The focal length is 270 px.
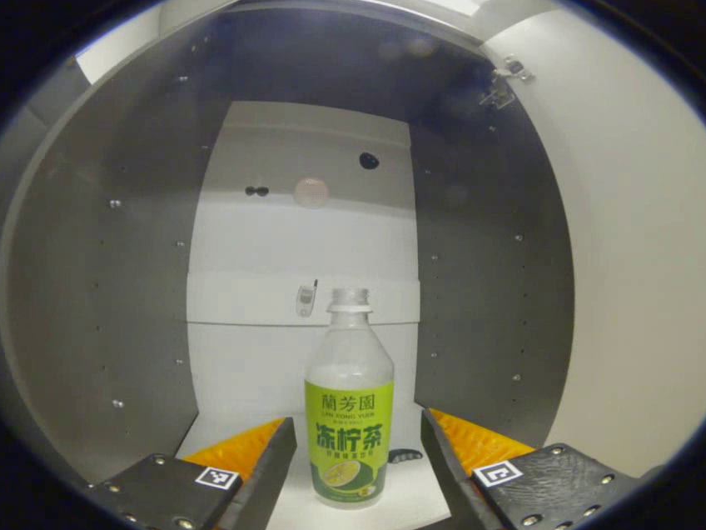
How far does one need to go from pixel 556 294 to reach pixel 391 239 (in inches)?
11.10

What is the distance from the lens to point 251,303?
340mm

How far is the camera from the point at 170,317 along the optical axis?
0.25 m

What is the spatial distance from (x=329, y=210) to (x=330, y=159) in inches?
4.44

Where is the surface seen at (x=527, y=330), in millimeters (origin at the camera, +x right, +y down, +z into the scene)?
(174, 72, 216)

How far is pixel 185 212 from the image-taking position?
29.1 cm

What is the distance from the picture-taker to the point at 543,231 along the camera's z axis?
20.4 cm

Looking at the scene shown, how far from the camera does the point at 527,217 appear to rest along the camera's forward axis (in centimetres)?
22.5

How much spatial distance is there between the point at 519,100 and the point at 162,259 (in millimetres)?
450

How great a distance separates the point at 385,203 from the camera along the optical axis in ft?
1.45

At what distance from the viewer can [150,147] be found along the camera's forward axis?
162 mm

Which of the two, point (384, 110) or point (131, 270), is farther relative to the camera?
point (384, 110)

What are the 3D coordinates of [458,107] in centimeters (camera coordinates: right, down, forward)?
(16.6, -28.4, 32.5)

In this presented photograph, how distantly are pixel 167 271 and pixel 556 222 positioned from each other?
40.6cm

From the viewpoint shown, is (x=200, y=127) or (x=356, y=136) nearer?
(x=200, y=127)

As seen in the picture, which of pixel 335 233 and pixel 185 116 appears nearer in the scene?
pixel 185 116

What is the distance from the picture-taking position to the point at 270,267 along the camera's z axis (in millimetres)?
358

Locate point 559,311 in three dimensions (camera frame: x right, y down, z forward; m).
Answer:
(0.183, 0.044, 0.179)

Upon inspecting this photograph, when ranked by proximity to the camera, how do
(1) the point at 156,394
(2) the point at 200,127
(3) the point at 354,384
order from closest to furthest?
(3) the point at 354,384
(1) the point at 156,394
(2) the point at 200,127

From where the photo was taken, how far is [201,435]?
240mm

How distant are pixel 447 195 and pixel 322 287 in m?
0.24

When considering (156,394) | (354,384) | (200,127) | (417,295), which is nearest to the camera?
(354,384)

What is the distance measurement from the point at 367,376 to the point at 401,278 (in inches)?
10.99
